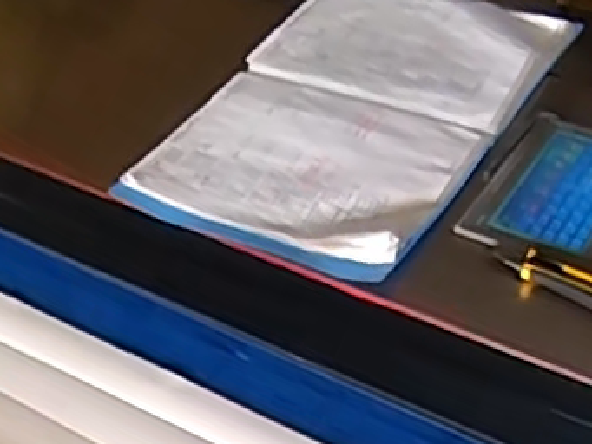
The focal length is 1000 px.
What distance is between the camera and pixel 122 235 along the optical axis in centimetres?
96.0

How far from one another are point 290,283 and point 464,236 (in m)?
0.161

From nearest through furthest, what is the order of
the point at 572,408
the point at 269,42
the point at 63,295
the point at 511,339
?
1. the point at 572,408
2. the point at 511,339
3. the point at 63,295
4. the point at 269,42

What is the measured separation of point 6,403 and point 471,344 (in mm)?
374

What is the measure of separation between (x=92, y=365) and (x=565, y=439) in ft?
1.269

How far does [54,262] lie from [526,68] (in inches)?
20.14

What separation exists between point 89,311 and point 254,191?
0.627 ft

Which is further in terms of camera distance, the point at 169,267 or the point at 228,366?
the point at 169,267

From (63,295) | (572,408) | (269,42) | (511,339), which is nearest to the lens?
(572,408)

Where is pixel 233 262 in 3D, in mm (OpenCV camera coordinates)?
(-55, 37, 914)

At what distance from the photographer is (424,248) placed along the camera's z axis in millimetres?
892

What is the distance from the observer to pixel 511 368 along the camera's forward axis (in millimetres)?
782

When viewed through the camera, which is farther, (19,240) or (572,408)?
(19,240)

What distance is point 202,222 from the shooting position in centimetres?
95.1

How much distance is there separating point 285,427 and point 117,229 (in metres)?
0.293

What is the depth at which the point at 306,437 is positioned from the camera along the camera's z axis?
2.483 ft

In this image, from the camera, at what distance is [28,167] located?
3.487 feet

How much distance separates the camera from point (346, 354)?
2.651ft

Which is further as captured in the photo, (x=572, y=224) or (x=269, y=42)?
(x=269, y=42)

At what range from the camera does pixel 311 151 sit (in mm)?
999

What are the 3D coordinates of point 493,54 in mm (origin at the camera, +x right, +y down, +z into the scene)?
(215, -182, 1068)

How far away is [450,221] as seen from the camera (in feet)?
2.967

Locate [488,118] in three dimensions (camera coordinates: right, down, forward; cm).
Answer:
(19.5, -10.5, 99.6)
